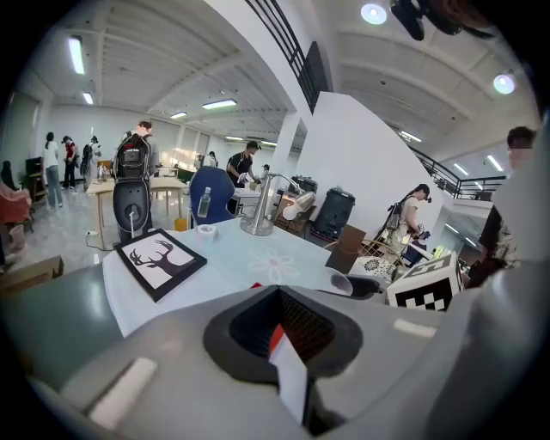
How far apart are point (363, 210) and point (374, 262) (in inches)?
100.98

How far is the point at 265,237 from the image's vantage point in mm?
507

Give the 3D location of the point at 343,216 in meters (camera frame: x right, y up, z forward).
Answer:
(1.256, 0.103, 2.286)

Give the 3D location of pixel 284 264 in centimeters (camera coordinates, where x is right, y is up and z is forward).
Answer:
(2.5, -13.1, 38.5)

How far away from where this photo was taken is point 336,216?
233.9 cm

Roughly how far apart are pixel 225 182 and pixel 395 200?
347.5cm

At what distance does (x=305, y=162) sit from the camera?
3062 millimetres

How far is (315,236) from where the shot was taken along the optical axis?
253.3 centimetres

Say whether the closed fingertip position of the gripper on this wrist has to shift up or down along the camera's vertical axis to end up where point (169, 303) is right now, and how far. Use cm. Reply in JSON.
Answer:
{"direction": "down", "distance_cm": 9.0}

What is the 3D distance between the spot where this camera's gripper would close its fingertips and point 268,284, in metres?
0.208

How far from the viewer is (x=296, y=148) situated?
4.876m

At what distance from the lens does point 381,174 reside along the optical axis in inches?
94.64

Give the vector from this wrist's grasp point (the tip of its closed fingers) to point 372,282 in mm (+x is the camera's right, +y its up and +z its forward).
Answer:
(148, -45, 61)

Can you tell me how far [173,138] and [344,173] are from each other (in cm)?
645.1

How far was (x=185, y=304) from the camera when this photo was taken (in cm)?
17.8

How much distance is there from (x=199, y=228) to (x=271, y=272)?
0.847 feet

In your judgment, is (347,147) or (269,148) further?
(269,148)

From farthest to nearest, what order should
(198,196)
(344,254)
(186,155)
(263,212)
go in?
1. (186,155)
2. (198,196)
3. (263,212)
4. (344,254)

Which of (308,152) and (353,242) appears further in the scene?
(308,152)

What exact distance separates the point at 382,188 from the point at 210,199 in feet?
11.056

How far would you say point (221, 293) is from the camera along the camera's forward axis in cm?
23.0

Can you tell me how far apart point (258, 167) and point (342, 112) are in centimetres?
360.9

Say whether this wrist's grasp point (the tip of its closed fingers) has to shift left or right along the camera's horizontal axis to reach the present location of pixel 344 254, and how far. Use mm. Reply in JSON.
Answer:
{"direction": "right", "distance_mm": 208}

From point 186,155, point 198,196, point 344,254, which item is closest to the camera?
point 344,254

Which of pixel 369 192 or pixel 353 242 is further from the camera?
pixel 369 192

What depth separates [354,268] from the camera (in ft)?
1.512

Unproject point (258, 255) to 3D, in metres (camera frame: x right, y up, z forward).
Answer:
(-0.056, -0.104, 0.387)
